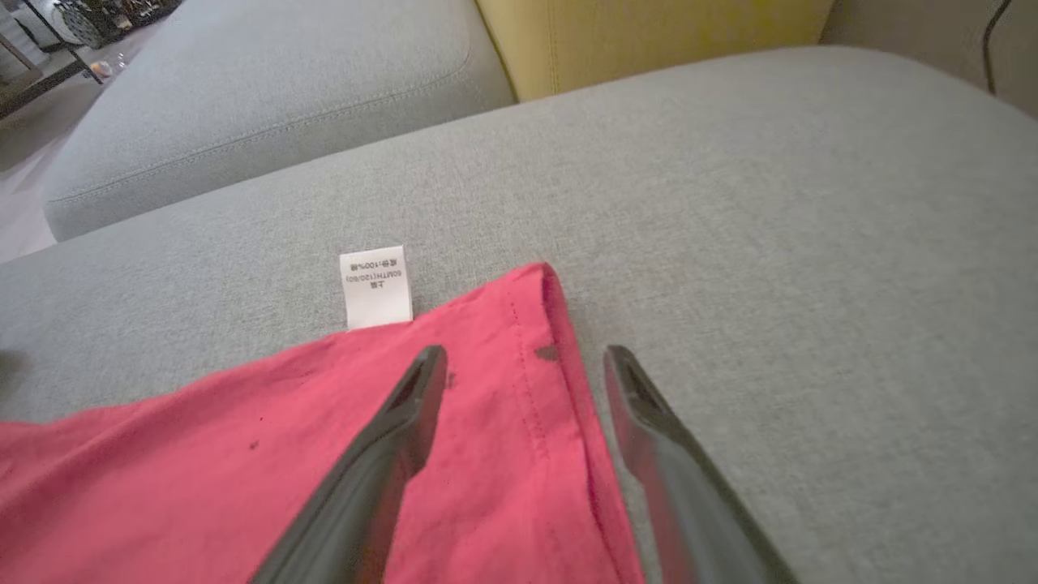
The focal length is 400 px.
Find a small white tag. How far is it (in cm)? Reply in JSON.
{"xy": [376, 286], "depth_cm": 17.1}
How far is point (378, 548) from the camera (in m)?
0.07
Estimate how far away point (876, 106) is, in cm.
22.8
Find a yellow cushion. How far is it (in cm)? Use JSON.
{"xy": [574, 43], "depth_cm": 35.2}
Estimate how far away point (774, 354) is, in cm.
14.4
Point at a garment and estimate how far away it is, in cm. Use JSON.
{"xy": [156, 487], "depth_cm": 13.9}
